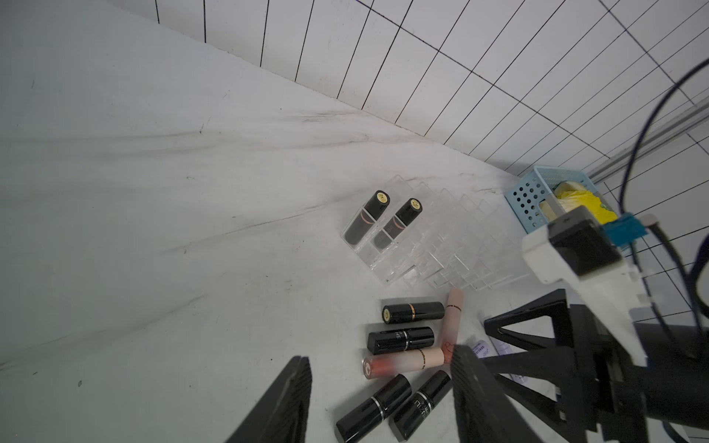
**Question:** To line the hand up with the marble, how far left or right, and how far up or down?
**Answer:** 18 centimeters left, 1 centimeter up

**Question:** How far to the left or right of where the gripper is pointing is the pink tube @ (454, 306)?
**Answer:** 11 centimeters right

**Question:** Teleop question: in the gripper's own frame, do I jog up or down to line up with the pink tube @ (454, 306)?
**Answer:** down

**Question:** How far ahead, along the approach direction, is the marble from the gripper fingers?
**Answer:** approximately 18 centimeters

